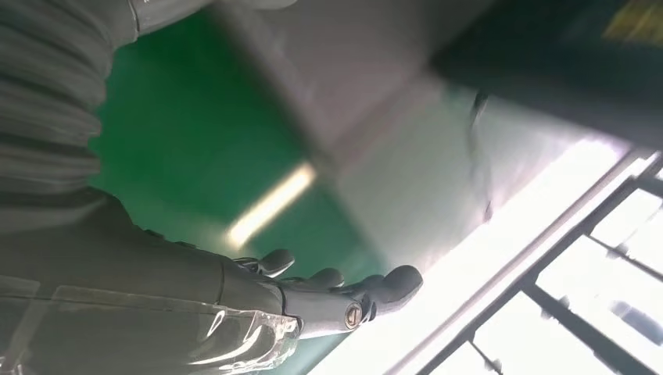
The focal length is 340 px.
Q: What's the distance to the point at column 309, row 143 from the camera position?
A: 30.3cm, roughly.
